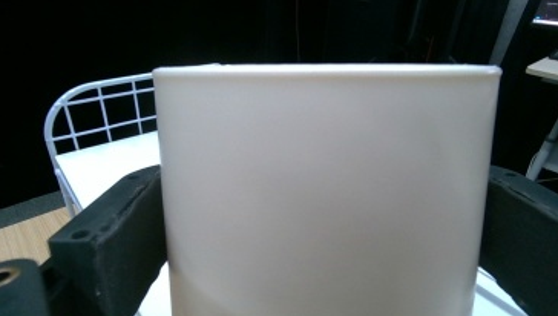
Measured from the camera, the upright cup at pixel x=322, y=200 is 0.2 ft away.
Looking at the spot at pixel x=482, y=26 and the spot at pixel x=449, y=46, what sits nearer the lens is the spot at pixel x=449, y=46.
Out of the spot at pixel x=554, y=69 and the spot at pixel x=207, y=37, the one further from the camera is the spot at pixel x=207, y=37.
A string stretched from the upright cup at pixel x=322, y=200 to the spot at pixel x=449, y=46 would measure 4.9 ft.
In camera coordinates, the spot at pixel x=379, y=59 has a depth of 5.4 ft.
